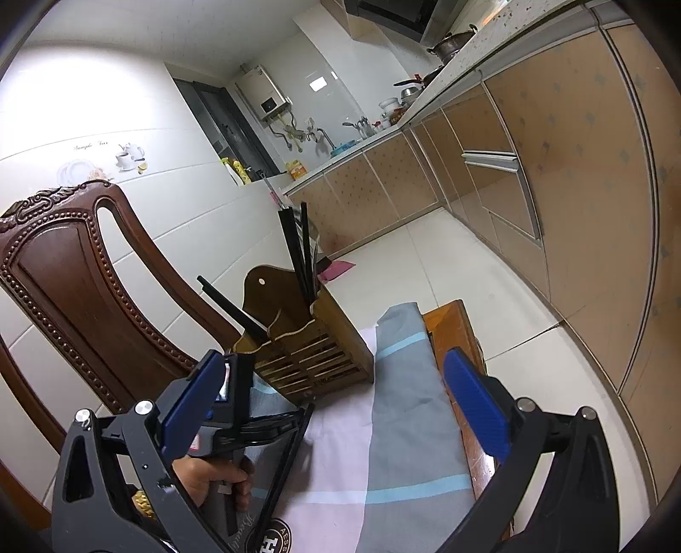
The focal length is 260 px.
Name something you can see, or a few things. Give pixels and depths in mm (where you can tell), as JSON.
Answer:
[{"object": "carved wooden chair", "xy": [72, 272]}, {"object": "table", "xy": [460, 335], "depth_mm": 313}]

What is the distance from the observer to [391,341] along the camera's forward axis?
36.9 cm

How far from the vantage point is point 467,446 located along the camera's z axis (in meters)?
0.181

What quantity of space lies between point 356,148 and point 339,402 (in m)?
2.035

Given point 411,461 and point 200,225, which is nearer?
point 411,461

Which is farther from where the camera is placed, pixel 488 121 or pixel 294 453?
pixel 488 121

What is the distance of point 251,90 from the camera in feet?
6.928

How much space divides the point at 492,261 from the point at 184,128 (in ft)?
6.200

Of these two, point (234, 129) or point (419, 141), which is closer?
point (419, 141)

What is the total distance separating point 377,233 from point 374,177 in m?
0.501

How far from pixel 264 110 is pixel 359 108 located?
0.951m

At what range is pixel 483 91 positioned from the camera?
427mm

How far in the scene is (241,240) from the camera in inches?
55.10

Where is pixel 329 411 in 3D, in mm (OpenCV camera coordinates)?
(-11, 185, 326)

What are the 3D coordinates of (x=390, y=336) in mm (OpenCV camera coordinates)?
(80, 89, 380)

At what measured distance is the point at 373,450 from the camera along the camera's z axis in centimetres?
23.2

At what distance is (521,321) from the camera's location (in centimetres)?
72.0

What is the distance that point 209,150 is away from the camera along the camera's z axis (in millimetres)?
1408
